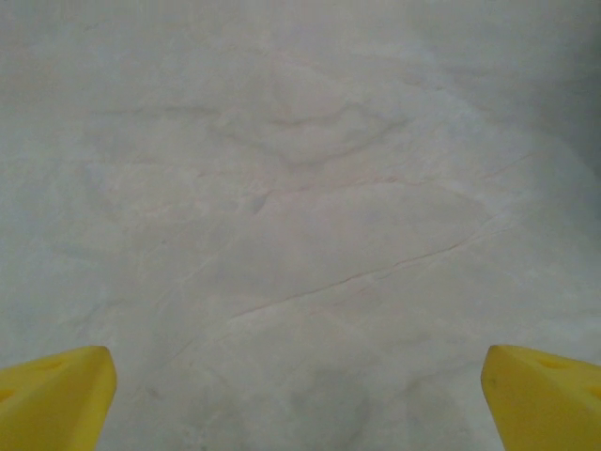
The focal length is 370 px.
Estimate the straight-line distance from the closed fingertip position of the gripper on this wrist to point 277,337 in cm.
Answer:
5.3

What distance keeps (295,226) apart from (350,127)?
6.1 cm

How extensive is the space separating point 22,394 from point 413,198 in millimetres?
149

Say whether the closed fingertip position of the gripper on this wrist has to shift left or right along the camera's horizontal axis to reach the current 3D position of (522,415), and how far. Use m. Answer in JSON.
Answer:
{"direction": "right", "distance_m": 0.048}

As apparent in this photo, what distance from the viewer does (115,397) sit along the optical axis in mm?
140

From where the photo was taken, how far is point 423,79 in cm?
19.5

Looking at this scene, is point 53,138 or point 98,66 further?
point 98,66

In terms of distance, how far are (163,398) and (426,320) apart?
10.5 centimetres

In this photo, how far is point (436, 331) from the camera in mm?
141

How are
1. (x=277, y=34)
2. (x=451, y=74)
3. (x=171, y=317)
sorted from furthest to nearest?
(x=277, y=34) → (x=451, y=74) → (x=171, y=317)

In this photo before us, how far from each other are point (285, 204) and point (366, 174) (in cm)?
4.1

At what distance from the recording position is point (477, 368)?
13.4cm

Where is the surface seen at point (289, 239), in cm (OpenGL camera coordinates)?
(-0.2, -0.5, -16.2)

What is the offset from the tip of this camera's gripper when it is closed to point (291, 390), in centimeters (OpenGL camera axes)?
(-0.2, -2.5, -4.3)

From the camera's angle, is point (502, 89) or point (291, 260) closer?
point (291, 260)

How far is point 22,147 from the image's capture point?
7.78 inches

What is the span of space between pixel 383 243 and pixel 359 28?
13.7 centimetres

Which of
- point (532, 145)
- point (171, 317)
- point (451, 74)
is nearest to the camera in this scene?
point (171, 317)

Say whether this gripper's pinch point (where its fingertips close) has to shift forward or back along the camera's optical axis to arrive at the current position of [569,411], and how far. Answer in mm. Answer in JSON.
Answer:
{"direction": "back", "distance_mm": 28}

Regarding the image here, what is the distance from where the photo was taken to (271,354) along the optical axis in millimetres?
142

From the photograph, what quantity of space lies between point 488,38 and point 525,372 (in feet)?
0.64

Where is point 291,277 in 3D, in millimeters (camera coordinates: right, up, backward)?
(-1, -21, -155)

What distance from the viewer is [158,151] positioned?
189mm

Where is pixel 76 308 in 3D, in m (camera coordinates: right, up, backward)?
(-0.093, -0.035, -0.156)

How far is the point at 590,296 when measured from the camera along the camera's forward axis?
142 millimetres

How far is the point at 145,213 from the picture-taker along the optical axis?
17.3cm

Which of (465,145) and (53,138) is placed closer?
(465,145)
